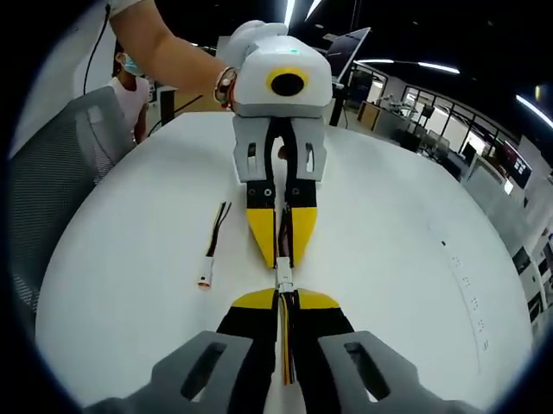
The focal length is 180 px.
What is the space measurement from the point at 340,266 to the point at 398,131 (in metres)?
5.212

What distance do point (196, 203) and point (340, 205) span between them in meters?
0.183

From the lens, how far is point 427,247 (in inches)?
8.13

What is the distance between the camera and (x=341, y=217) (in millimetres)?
221

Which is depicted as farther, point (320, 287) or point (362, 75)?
point (362, 75)

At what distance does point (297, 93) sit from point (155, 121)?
12.142 ft

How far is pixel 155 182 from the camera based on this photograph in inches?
8.29

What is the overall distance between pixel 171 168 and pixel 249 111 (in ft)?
0.598

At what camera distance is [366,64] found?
4160mm

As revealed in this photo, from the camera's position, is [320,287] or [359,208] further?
[359,208]

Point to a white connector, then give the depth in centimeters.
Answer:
(205,279), 13.2 centimeters

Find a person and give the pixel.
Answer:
(130, 86)

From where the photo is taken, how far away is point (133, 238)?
14.2 centimetres

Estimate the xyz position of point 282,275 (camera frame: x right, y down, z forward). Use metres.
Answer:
(0.000, 0.050, 0.132)

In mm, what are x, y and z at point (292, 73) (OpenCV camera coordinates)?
(6, -90, 97)

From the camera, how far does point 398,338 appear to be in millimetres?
111

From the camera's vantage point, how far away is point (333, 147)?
40.3 cm

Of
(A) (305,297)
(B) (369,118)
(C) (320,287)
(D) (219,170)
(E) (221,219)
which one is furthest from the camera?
(B) (369,118)

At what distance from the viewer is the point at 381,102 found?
409.7 cm
